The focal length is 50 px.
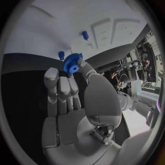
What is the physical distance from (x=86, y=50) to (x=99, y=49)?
6.8 centimetres

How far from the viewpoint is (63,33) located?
82 mm

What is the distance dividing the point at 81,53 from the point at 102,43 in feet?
0.32

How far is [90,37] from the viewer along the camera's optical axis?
11.4 cm

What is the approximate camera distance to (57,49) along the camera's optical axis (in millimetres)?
127

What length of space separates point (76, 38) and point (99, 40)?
81 mm

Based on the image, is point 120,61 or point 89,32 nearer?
point 89,32

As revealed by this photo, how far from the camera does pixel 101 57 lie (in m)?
0.31

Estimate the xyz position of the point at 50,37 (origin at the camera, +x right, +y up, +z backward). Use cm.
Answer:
(-7.2, 8.6, -7.7)

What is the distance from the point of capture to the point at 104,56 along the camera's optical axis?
293 millimetres

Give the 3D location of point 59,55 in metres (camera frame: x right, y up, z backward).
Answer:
(-0.075, 0.074, -0.143)

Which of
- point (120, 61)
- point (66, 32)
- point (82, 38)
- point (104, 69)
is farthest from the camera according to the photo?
point (104, 69)

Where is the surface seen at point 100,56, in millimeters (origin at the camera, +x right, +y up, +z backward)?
(139, 146, -297)

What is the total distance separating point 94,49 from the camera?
18.5cm

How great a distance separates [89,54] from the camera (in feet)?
0.74

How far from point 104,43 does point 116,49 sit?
155 mm

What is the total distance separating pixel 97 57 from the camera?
0.983 feet

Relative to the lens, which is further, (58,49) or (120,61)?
(120,61)

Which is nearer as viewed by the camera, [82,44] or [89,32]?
[89,32]

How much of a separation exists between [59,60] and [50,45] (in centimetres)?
9.7

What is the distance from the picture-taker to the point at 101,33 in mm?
99

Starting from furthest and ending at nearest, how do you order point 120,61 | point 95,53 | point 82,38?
point 120,61
point 95,53
point 82,38

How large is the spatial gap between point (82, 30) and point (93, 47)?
0.10 m
